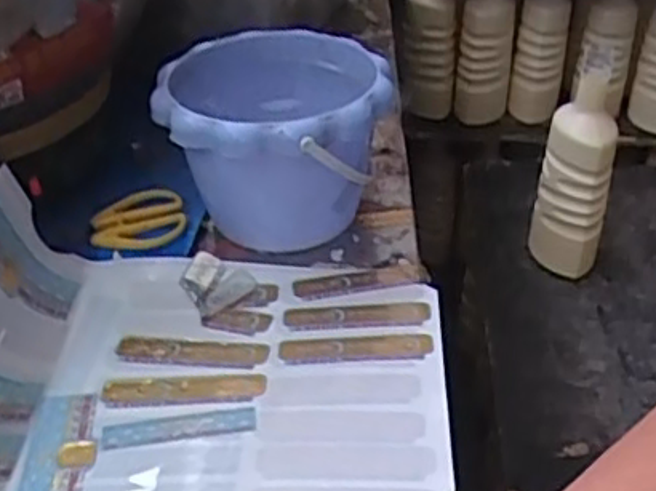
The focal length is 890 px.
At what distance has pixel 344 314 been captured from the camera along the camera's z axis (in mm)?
564

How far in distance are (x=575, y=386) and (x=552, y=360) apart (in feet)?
0.126

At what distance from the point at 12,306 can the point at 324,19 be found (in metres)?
0.489

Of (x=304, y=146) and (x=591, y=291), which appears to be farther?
(x=591, y=291)

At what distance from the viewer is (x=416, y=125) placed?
1307mm

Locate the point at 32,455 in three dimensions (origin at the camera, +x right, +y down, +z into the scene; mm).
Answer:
(-156, 111, 483)

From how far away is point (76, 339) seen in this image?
56.1 cm

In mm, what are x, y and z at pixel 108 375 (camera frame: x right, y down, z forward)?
(-128, 76, 531)

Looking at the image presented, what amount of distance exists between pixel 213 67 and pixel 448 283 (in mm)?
871

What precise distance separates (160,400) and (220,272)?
0.111 meters

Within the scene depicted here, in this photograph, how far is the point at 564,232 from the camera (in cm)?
97.9

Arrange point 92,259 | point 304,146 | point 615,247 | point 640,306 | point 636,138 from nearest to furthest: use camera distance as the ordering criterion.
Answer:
point 304,146, point 92,259, point 640,306, point 615,247, point 636,138

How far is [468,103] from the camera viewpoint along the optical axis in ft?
4.315

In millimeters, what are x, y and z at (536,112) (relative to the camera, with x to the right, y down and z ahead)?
(318, -202, 1349)

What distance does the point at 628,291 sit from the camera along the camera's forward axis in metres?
0.982

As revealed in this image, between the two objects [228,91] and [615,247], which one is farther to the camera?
[615,247]

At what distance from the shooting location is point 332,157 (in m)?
0.543

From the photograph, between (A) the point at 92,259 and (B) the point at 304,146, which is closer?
(B) the point at 304,146

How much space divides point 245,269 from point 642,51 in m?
0.899

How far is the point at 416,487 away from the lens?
453mm

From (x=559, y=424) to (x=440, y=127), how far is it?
1.980 feet

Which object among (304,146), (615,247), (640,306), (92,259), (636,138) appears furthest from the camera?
(636,138)

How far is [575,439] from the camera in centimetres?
79.5
